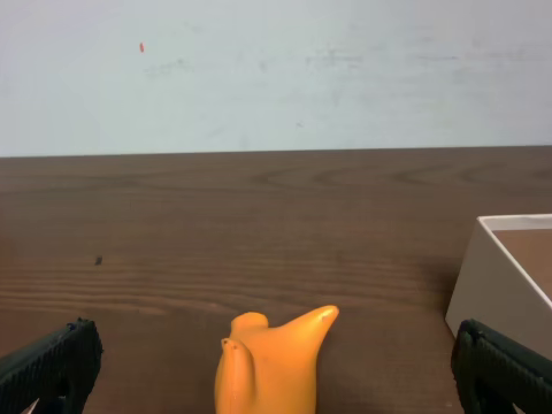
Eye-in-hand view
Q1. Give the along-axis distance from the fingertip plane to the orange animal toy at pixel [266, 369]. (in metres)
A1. approx. 0.071 m

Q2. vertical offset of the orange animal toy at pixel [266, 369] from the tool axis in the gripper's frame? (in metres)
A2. down by 0.094 m

